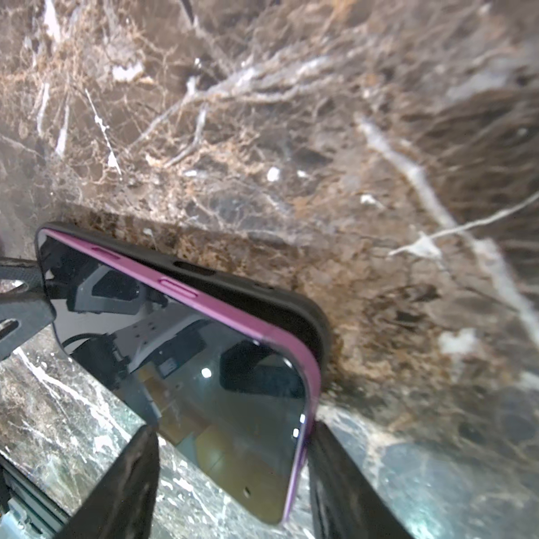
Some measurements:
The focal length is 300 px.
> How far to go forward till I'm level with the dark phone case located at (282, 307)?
17 mm
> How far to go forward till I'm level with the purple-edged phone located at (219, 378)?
12 mm
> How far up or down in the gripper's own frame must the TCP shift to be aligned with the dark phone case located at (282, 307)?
up 34 mm
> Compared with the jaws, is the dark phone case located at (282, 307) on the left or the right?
right
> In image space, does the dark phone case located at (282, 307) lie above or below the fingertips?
above
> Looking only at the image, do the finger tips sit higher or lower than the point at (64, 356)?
lower
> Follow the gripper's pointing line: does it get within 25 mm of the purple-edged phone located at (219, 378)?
yes
